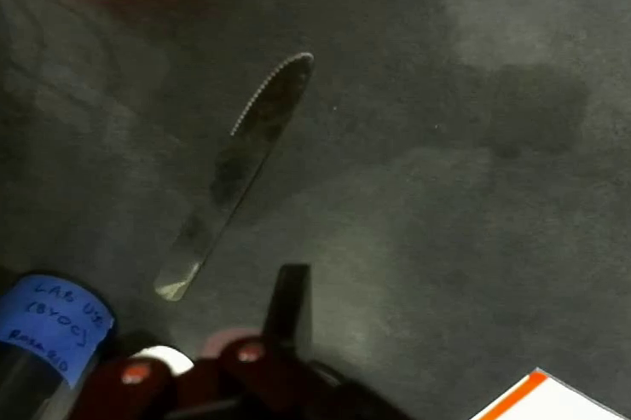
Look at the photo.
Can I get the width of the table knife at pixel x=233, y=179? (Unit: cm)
1.9
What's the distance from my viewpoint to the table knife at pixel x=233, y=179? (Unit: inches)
11.2
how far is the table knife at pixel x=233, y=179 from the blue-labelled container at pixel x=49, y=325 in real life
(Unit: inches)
4.8
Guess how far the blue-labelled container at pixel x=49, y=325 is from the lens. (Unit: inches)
12.1
